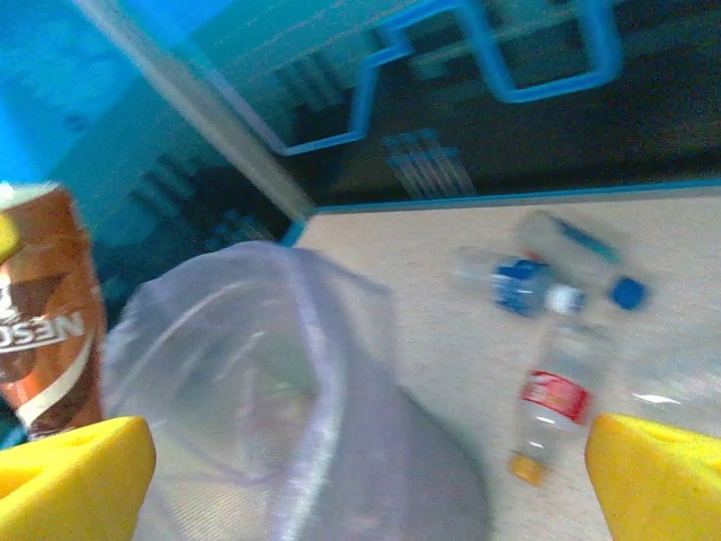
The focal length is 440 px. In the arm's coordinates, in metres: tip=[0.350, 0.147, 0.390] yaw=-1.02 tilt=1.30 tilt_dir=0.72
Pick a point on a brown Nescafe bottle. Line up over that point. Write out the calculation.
Brown Nescafe bottle: pixel (51, 301)
Where the gripper would land: below the picture
Offset right in the picture ≈ -0.149 m
Offset up in the picture ≈ 0.090 m
Picture right, in the arm's axes = (cos(yaw), sin(yaw)) = (cos(-1.02), sin(-1.02)) = (0.523, -0.852)
Picture up, in the arm's axes = (-sin(yaw), cos(yaw)) = (0.852, 0.523)
Move = offset right × picture right + offset up × picture up = -0.149 × (0.523, -0.852) + 0.090 × (0.852, 0.523) = (-0.001, 0.174) m
Goal = tip + move = (0.350, 0.147) + (-0.001, 0.174) = (0.349, 0.321) m
Distance to move = √((-0.001)² + 0.174²) = 0.174 m
Lined up before the move (within 0.02 m)? 0.174 ≥ 0.02, so no
